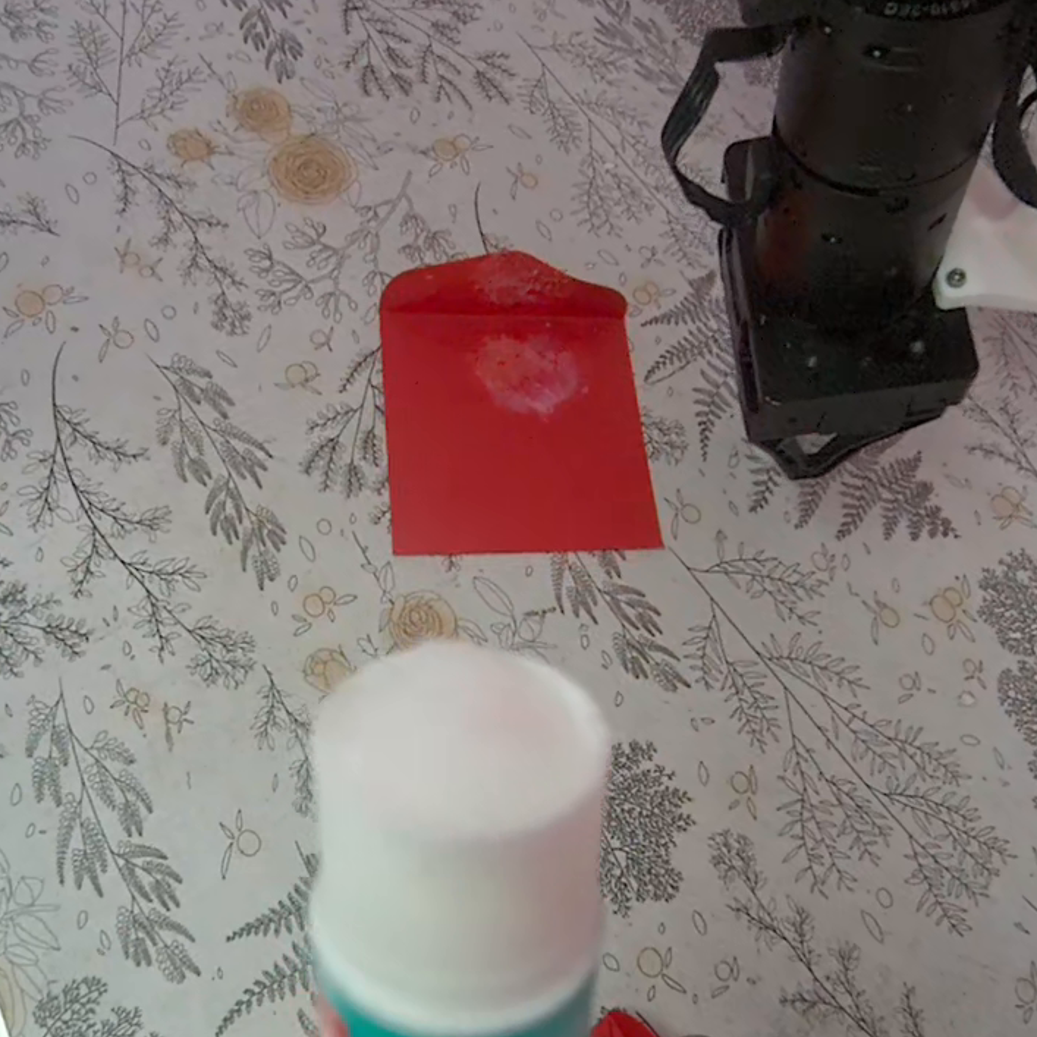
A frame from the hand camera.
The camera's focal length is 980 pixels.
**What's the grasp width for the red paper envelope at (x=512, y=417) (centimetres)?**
I'd say 10.5 centimetres.

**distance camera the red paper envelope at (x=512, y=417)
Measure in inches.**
It's about 15.6 inches away.

